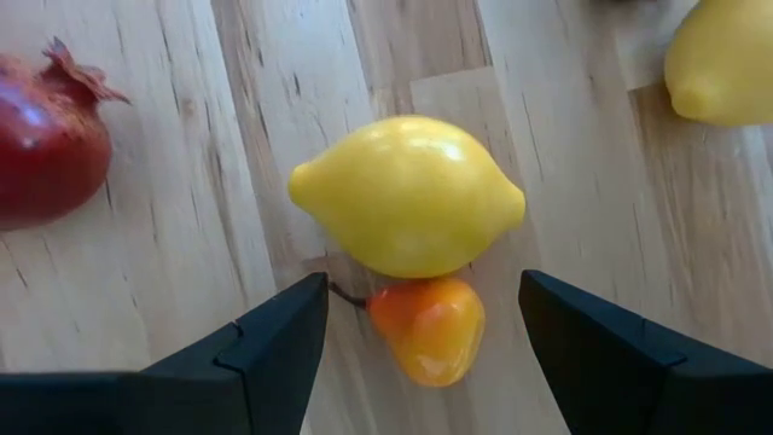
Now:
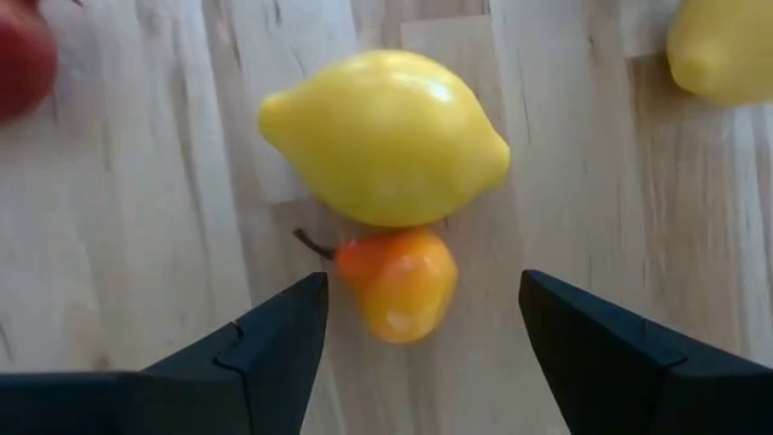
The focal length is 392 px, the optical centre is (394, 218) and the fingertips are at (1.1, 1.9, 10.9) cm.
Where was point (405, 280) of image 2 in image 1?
[437, 325]
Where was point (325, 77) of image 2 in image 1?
[346, 148]
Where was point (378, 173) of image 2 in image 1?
[404, 231]
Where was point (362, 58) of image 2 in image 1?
[379, 127]
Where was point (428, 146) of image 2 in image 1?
[446, 202]
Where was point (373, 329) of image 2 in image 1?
[410, 375]
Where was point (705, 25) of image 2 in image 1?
[697, 60]
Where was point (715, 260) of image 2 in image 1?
[743, 273]
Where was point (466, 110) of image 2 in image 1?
[478, 164]
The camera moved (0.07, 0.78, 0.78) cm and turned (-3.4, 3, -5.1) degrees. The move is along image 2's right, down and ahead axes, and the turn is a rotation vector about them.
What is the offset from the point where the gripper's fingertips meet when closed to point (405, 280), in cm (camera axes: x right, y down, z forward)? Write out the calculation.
In image 1: (437, 325)
Lens distortion: small
Corrected for the turn = (437, 325) rotated by (3.4, -3, 5.1) degrees = (407, 302)
Shift in y = 302 − 280 = 22 px
Pixels from centre = 302 − 218 = 84 px
Depth = (focal length × move down − pixels from centre × move ahead) / shift = (392 × 0.78 − 84 × 0.78) / 22 = (305.76 − 65.52) / 22 = 240.24 / 22 = 10.9 cm
Right of the camera = (x − centre x) × depth / focal length = (405 − 394) × 10.9 / 392 = 0.3 cm
Down from the camera = (y − centre y) × depth / focal length = (280 − 218) × 10.9 / 392 = 1.7 cm
Offset = (right, down, depth) − fingertips = (0.3, 1.7, 10.9) − (1.1, 1.9, 10.9) = (-0.8, -0.2, 0.0) cm
Is that point where the fingertips would close? yes
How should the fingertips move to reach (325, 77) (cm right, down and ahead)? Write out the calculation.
In image 1: (346, 148)
Lens distortion: small
Corrected for the turn = (346, 148) rotated by (3.4, -3, 5.1) degrees = (332, 118)
Shift in y = 118 − 77 = 41 px
Pixels from centre = 118 − 218 = -100 px
Depth = (focal length × move down − pixels from centre × move ahead) / shift = (392 × 0.78 − (-100) × 0.78) / 41 = (305.76 − (-78)) / 41 = 383.76 / 41 = 9.4 cm
Right of the camera = (x − centre x) × depth / focal length = (325 − 394) × 9.4 / 392 = -1.7 cm
Down from the camera = (y − centre y) × depth / focal length = (77 − 218) × 9.4 / 392 = -3.4 cm
Offset = (right, down, depth) − fingertips = (-1.7, -3.4, 9.4) − (1.1, 1.9, 10.9) = (-2.8, -5.3, -1.5) cm
Is that point where the fingertips would close? no
